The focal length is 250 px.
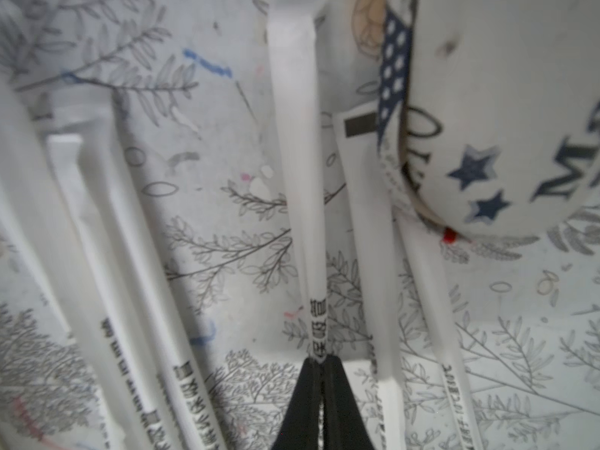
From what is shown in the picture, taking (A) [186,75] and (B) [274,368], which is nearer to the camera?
(A) [186,75]

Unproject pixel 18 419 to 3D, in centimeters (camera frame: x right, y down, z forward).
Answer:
(-11.6, 7.5, 11.6)

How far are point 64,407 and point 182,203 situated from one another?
0.100m

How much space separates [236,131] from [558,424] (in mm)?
172

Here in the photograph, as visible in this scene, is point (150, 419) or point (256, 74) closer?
point (256, 74)

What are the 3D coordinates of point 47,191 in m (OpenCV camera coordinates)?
(-0.070, -0.009, 0.077)

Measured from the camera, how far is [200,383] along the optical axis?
0.322 feet

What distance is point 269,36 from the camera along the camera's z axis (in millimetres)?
65

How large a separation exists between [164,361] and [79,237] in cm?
4.7

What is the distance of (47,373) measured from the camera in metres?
0.109

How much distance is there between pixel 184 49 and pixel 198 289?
0.070 meters

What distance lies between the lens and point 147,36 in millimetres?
73

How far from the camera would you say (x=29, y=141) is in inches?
2.90

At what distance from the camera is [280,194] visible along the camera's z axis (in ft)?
0.269

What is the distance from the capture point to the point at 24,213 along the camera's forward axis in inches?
3.00

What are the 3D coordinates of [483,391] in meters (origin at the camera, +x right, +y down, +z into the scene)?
(0.076, 0.065, 0.100)

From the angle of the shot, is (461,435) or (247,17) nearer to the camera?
(247,17)

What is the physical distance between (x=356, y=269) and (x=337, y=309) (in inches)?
0.63

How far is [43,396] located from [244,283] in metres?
0.097

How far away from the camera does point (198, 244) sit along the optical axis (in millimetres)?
89

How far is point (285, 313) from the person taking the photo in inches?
3.70
